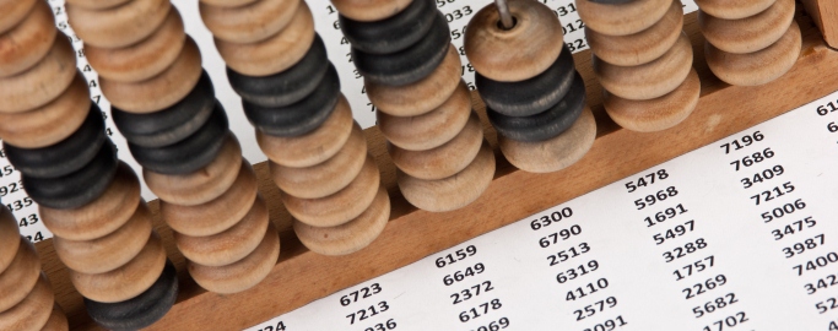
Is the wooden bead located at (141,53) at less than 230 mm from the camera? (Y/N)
N

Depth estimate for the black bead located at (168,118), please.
404 mm

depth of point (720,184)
488 mm

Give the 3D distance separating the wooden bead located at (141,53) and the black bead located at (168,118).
23 mm

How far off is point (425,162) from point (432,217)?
31 mm

